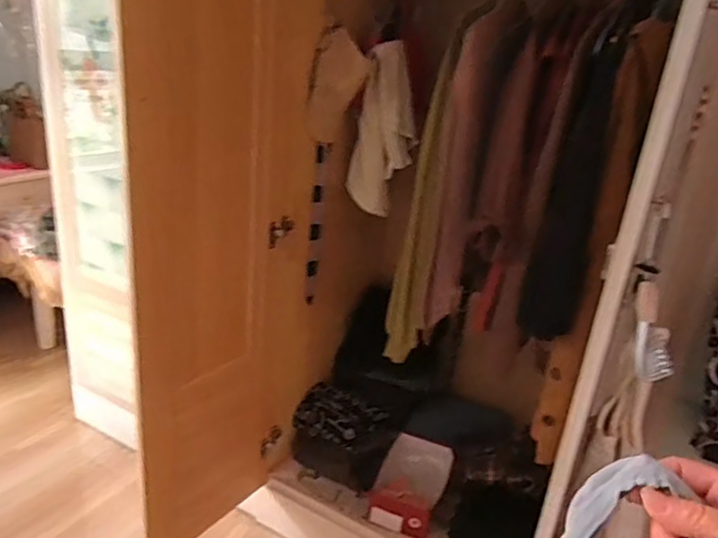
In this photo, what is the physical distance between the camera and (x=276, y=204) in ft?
4.21

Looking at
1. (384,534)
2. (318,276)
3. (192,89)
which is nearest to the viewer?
(192,89)

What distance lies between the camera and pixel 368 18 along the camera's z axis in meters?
1.31

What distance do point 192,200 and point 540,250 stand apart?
0.66 meters

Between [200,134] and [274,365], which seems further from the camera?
[274,365]

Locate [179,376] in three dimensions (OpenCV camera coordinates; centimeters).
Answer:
(-36.1, 21.6, 116.6)

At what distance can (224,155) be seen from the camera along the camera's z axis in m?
1.13

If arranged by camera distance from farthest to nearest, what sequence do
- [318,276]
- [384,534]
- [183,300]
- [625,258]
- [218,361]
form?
[318,276]
[384,534]
[218,361]
[183,300]
[625,258]

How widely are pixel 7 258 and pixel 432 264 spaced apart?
1592mm

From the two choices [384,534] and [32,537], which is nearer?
[384,534]

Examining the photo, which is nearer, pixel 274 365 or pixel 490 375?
pixel 490 375

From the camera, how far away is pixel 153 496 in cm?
117.8

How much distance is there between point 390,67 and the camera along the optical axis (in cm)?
128.7

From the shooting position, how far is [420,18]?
4.366ft

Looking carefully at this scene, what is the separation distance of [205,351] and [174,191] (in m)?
0.36

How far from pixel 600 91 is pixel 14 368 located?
2099mm

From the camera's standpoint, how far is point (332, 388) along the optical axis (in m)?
1.64

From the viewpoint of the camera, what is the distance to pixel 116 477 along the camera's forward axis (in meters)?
1.79

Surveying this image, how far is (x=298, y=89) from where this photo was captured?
4.090 ft

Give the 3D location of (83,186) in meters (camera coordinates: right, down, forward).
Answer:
(-0.760, -0.228, 1.601)

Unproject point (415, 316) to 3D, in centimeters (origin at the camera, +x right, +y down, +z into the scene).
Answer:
(12.8, 10.8, 131.8)

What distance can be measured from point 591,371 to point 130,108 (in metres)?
0.79

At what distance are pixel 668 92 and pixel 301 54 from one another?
32.81 inches
